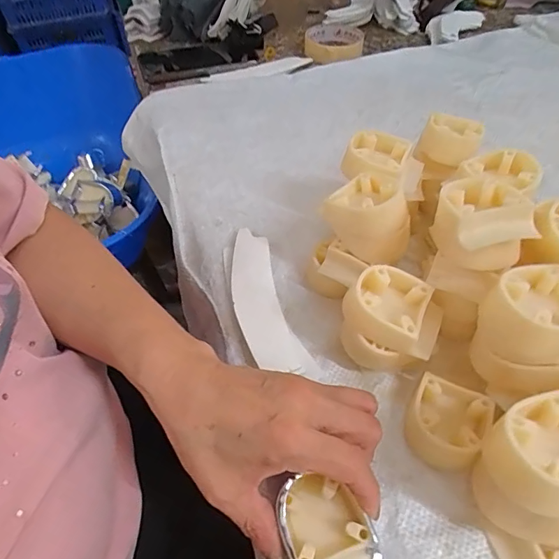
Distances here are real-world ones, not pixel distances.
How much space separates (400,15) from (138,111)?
428mm

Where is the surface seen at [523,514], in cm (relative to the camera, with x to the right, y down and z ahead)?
(11.5, 11.1, 20.3)

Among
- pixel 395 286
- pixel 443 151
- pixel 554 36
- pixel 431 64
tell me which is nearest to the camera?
pixel 395 286

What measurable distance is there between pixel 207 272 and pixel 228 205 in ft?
0.270

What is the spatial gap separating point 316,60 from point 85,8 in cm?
152.9

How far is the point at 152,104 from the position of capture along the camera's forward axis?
53.3 centimetres

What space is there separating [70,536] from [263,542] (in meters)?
0.103

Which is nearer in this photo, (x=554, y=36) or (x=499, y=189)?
(x=499, y=189)

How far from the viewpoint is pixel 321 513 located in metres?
0.242

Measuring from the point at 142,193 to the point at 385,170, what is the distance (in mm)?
501

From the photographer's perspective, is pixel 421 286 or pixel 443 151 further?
pixel 443 151

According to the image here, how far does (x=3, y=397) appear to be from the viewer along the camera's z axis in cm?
23.3

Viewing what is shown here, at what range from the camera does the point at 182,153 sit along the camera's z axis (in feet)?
1.526

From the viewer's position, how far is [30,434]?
23.5cm

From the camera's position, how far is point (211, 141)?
0.478 m

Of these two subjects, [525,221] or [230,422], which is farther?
[525,221]

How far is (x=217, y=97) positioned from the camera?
535 mm

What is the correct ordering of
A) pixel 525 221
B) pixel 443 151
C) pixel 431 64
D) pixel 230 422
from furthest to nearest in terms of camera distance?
pixel 431 64 > pixel 443 151 > pixel 525 221 > pixel 230 422

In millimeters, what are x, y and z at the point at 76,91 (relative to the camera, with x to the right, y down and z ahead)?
(-389, -359, 825)

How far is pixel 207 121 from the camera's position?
0.499 metres

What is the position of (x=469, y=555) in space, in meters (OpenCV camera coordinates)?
(0.103, 0.149, 0.233)

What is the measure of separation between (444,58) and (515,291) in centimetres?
47.4

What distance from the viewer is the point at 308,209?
1.352ft
